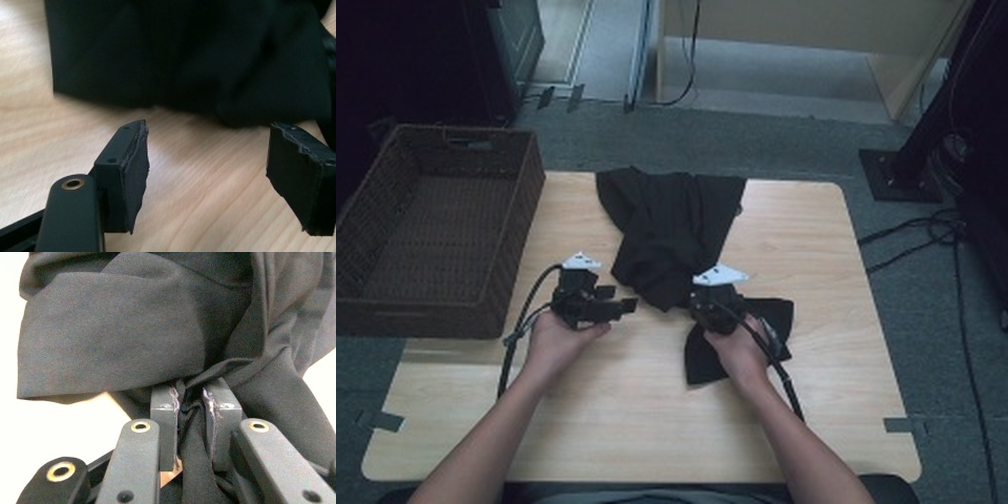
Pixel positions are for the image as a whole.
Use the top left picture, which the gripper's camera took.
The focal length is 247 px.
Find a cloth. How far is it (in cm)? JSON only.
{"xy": [187, 58], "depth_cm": 13.6}
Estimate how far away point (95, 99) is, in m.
0.140
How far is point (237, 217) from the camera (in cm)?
13.7
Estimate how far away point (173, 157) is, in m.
0.140
